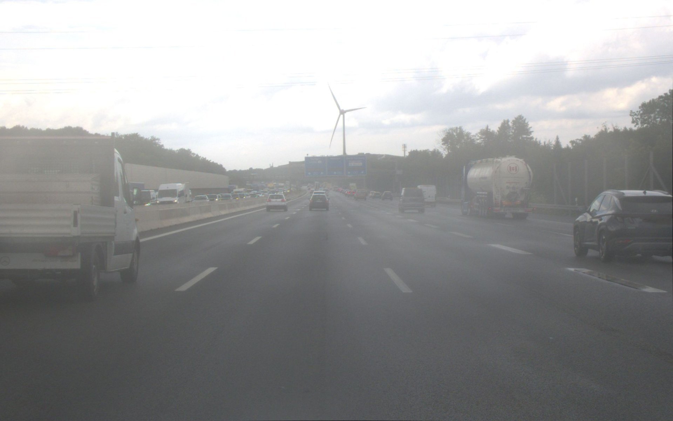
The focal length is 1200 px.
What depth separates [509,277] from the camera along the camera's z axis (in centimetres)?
2260

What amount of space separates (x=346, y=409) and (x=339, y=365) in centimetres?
244

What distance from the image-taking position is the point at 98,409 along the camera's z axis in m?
8.52

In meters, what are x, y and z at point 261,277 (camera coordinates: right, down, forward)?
(-1.35, 1.31, 22.16)

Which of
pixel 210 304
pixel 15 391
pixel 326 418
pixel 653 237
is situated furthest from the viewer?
pixel 653 237

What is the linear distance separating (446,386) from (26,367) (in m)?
3.74

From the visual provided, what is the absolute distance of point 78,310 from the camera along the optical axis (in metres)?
14.1

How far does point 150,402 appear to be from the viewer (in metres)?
8.90

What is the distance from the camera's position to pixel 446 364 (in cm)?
1093

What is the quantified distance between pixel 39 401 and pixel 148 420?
3.81 ft

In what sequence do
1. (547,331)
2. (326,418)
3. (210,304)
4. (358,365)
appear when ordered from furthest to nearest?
1. (210,304)
2. (547,331)
3. (358,365)
4. (326,418)

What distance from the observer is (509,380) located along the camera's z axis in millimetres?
10052

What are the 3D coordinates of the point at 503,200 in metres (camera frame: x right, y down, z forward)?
(10.37, -0.36, 73.70)

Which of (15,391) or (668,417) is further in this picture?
(15,391)

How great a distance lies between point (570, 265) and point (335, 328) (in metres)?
13.4

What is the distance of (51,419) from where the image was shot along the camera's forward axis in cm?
823

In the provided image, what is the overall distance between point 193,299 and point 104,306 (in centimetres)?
139

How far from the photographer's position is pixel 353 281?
70.2ft

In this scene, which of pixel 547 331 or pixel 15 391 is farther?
pixel 547 331

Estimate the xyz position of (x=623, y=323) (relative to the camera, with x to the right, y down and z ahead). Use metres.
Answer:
(3.50, 1.40, 14.54)

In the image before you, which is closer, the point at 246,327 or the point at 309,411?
the point at 309,411

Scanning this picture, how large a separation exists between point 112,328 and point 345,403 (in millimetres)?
5691

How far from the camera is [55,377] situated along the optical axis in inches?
396
